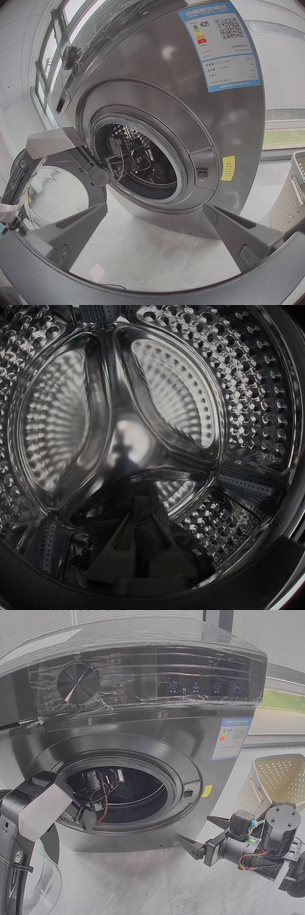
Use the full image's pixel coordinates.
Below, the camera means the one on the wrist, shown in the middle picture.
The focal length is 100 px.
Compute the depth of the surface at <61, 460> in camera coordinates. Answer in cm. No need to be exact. approx. 14 centimeters
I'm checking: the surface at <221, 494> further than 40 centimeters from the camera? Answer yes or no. no
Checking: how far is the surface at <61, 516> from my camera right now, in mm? approx. 161 millimeters
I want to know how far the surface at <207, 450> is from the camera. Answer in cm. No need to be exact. approx. 25 centimeters
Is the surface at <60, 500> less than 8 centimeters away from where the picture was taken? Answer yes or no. no
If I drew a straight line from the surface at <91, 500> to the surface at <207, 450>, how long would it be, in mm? approx. 289 millimeters
